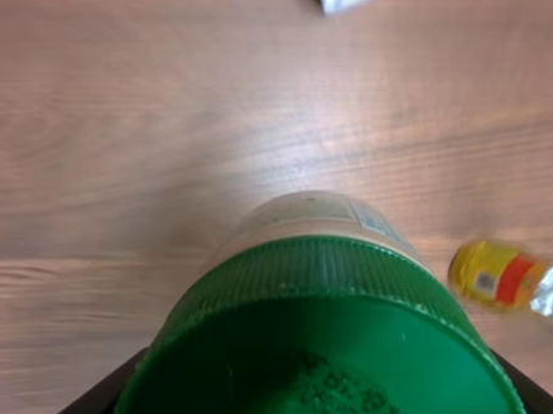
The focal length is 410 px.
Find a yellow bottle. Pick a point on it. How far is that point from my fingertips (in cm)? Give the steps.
Where the fingertips would meet: at (303, 372), depth ≈ 9.5 cm
Yellow bottle: at (501, 277), depth ≈ 34.3 cm
Forward = object depth - fingertip depth = 34.3 - 9.5 = 24.8 cm
Right of the fingertips ≈ 16.3 cm
Down from the fingertips ≈ 0.8 cm
Distance = √(forward² + right² + down²) = √(24.8² + 16.3² + 0.8²) = 29.7 cm
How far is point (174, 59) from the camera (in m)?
0.359
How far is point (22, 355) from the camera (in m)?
0.358
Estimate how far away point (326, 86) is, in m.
0.385
